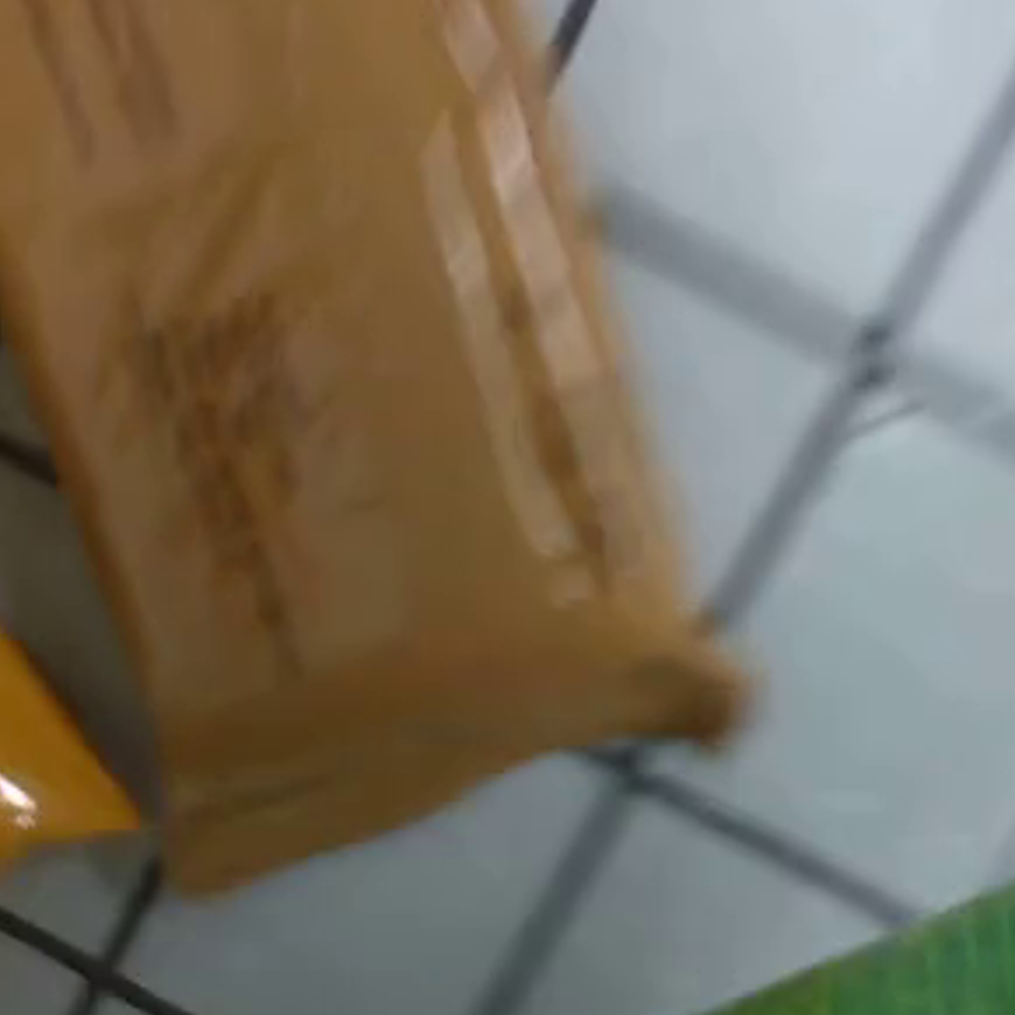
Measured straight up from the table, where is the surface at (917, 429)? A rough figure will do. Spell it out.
Zero centimetres
